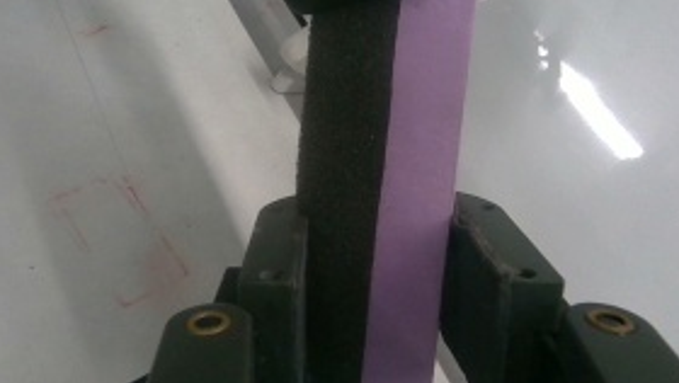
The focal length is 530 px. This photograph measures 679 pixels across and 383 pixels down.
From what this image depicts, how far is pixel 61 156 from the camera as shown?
0.566ft

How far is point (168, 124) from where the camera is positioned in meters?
0.200

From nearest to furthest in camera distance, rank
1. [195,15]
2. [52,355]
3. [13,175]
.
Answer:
1. [52,355]
2. [13,175]
3. [195,15]

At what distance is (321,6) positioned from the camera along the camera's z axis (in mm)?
95

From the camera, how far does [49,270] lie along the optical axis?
15.0cm

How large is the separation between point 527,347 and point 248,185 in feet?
0.463

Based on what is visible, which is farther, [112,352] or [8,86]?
[8,86]

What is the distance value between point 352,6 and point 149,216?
4.39 inches

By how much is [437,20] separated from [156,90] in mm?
145

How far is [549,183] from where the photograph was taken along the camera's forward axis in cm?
18.5

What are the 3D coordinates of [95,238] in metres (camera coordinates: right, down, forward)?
(-0.076, 0.015, 0.162)

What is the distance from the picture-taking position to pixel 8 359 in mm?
133

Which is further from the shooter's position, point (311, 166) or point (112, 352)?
point (112, 352)

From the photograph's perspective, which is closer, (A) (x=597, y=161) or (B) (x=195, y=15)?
(A) (x=597, y=161)

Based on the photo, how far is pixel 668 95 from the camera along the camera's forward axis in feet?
0.585

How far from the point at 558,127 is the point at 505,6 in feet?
0.170

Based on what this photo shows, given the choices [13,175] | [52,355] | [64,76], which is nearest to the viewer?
[52,355]

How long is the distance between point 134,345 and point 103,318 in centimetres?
1.2

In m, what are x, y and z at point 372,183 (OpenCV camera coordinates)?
(0.006, -0.001, 0.095)

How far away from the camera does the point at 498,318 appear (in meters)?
0.076

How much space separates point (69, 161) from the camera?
17.3cm

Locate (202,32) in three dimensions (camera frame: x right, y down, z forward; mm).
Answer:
(-62, -71, 238)

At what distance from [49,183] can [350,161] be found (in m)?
0.118
